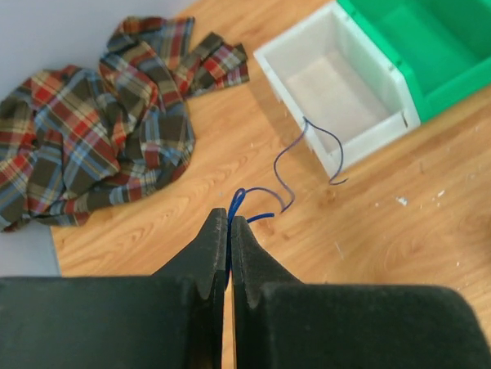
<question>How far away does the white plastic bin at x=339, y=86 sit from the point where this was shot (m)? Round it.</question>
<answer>Roughly 0.48 m</answer>
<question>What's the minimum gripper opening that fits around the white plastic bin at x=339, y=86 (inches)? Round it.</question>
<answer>Roughly 5 in</answer>
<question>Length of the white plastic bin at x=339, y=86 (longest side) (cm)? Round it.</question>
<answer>Roughly 18 cm</answer>
